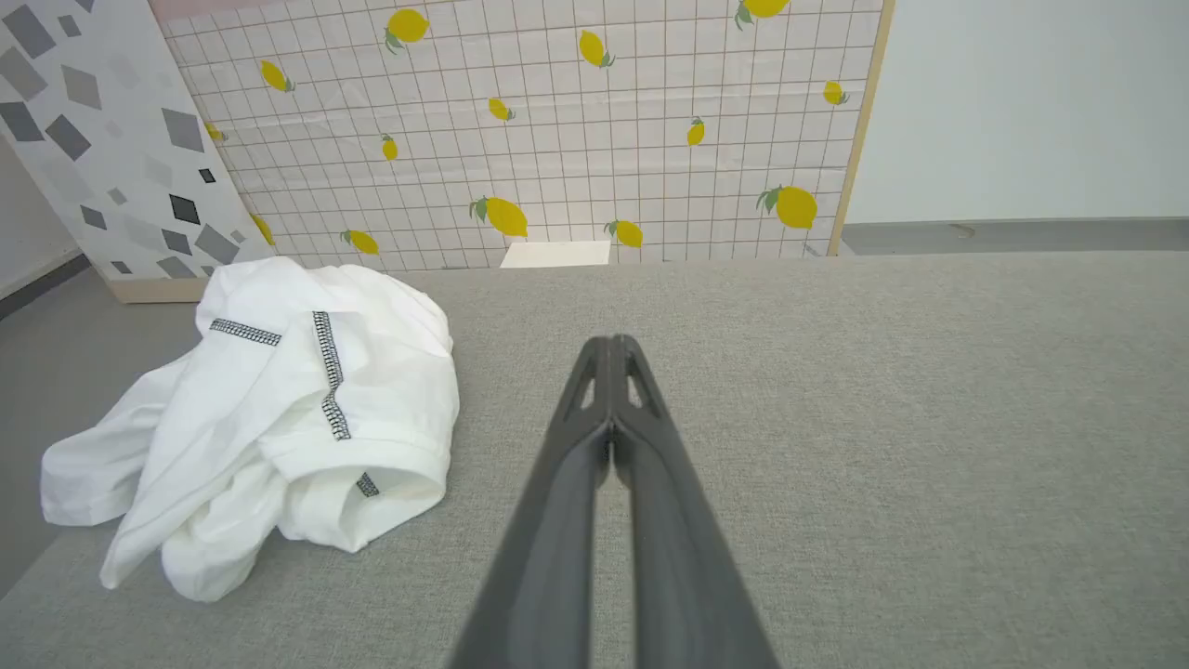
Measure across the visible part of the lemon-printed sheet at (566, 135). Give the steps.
Physical size ~ 125.4 cm
Edge pixels: (210, 135), (854, 135)
Apparent size = 854 - 210 = 644 px
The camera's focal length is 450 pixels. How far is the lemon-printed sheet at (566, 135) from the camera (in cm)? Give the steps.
Distance = focal length * physical size / apparent size = 450 * 125.4 / 644 = 87.6 cm
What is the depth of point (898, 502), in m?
0.22
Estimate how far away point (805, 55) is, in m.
0.74
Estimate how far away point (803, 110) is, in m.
0.79
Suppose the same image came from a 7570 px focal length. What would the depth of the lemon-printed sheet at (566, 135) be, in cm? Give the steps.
Distance = focal length * physical size / apparent size = 7570 * 125.4 / 644 = 1474.0 cm
